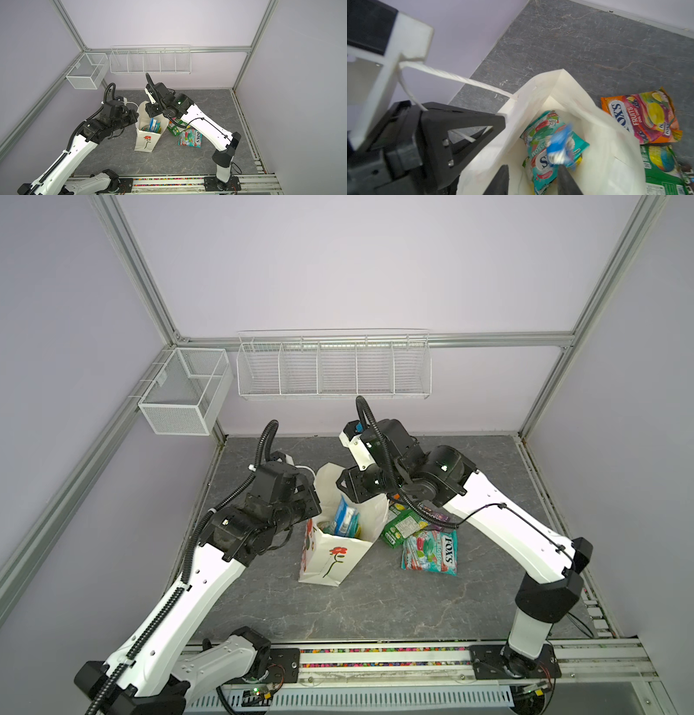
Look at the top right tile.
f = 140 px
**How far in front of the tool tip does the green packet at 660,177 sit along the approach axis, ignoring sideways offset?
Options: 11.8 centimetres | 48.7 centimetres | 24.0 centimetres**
11.8 centimetres

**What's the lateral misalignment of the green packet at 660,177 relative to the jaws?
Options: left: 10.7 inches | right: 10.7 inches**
right: 10.7 inches

